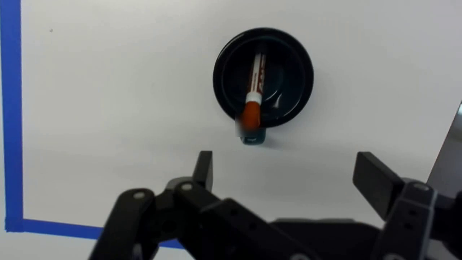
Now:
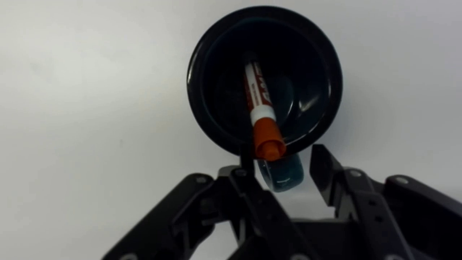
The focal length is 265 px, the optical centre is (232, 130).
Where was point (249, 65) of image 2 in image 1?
[259, 56]
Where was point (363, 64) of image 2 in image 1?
[337, 68]
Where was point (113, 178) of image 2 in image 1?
[140, 106]
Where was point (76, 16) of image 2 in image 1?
out of view
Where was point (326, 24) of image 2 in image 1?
[321, 30]
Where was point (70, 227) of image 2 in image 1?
[104, 132]
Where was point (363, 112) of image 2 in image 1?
[326, 101]
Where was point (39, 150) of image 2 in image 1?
[88, 73]
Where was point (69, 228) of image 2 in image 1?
[103, 133]
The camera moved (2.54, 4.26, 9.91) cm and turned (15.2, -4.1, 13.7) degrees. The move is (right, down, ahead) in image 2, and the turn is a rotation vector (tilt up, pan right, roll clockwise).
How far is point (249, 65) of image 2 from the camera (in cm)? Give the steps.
In image 1: (259, 56)
Lens distortion: small
Corrected for the turn = (259, 56) rotated by (-15.2, 4.1, -13.7) degrees = (267, 121)
Shift in y = 121 − 65 = 56 px
Pixels from centre = 121 − 130 = -9 px
Depth = (focal length × move down − pixels from centre × move ahead) / shift = (265 × 4.26 − (-9) × 9.91) / 56 = (1128.9 − (-89.19)) / 56 = 1218.09 / 56 = 21.8 cm
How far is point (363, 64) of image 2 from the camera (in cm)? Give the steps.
In image 1: (337, 68)
Lens distortion: small
Corrected for the turn = (337, 68) rotated by (-15.2, 4.1, -13.7) degrees = (346, 113)
Shift in y = 113 − 64 = 49 px
Pixels from centre = 113 − 130 = -17 px
Depth = (focal length × move down − pixels from centre × move ahead) / shift = (265 × 4.26 − (-17) × 9.91) / 49 = (1128.9 − (-168.47)) / 49 = 1297.37 / 49 = 26.5 cm
